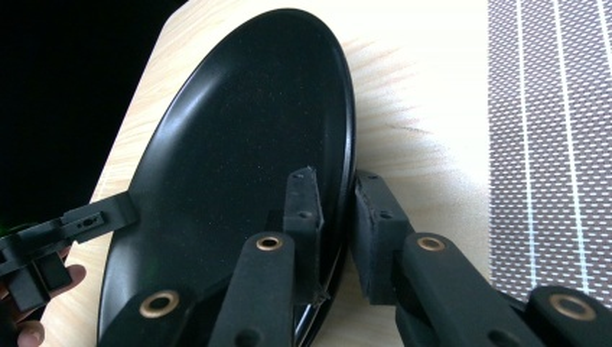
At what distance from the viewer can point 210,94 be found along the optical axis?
0.237m

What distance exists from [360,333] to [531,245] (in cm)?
7.5

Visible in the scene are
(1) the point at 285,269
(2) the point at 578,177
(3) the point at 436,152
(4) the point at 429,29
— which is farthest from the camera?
(4) the point at 429,29

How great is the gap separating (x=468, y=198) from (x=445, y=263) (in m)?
0.073

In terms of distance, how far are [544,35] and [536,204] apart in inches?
2.88

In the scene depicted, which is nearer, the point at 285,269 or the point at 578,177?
the point at 285,269

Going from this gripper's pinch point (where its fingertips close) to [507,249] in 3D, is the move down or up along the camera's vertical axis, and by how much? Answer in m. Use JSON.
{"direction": "down", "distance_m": 0.021}

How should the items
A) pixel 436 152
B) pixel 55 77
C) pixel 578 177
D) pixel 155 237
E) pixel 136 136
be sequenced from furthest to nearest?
pixel 55 77 → pixel 136 136 → pixel 155 237 → pixel 436 152 → pixel 578 177

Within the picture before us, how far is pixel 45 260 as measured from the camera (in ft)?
0.687

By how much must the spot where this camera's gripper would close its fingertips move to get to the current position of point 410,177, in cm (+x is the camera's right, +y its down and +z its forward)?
(4.0, -0.5, 3.3)

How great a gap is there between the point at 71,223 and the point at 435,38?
0.815 feet

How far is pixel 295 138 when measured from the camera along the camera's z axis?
6.71 inches

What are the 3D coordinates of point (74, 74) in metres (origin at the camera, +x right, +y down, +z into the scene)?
(-0.768, -0.328, 1.034)

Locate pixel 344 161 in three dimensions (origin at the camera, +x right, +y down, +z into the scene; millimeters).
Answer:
(12, -4, 96)

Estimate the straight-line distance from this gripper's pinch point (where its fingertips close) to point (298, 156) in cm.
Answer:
5.7

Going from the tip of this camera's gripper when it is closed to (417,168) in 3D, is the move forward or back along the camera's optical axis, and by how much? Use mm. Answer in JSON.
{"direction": "forward", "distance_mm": 32}

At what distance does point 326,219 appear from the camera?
9.5cm

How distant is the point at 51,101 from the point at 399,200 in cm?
122.2

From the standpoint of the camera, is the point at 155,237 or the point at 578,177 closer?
the point at 578,177

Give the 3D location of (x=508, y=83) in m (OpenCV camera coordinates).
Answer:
(0.086, -0.038, 0.132)

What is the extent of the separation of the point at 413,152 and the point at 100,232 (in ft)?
0.683

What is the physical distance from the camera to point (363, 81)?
0.188 m

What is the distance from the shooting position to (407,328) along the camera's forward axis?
0.067 metres

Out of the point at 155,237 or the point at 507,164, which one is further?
the point at 155,237

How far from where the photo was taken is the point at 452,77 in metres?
0.150

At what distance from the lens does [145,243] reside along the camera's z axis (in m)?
0.216

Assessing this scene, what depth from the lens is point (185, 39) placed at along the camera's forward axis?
43.9 centimetres
